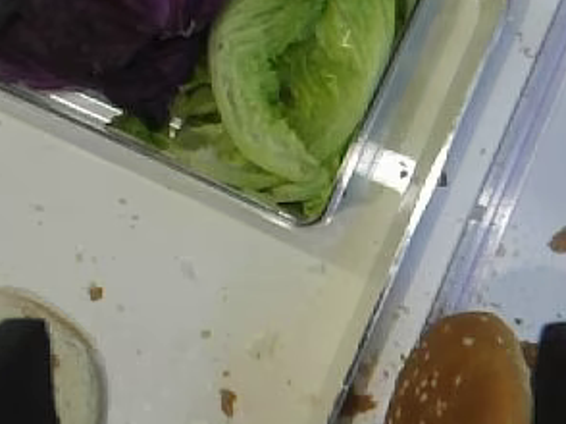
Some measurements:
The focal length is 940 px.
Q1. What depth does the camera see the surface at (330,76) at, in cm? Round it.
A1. 36 centimeters.

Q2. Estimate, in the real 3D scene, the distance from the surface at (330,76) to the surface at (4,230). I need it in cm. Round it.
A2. 16 centimeters.

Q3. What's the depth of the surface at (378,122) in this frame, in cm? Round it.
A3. 39 centimeters.

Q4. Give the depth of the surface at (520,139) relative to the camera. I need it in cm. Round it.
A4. 38 centimeters.

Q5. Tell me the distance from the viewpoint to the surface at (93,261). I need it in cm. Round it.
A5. 40 centimeters.

